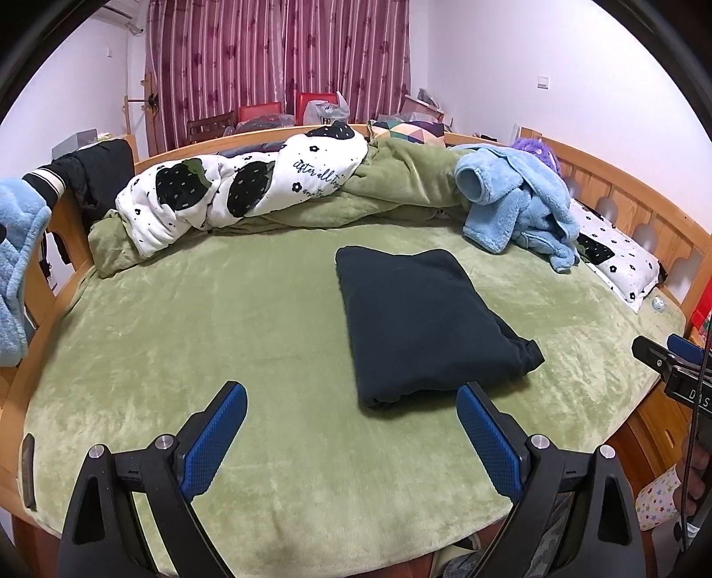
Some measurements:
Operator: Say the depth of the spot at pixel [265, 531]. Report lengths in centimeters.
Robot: Approximately 21.2cm.
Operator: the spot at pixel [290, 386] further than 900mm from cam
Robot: no
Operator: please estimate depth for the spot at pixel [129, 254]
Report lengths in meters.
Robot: Around 0.583m.
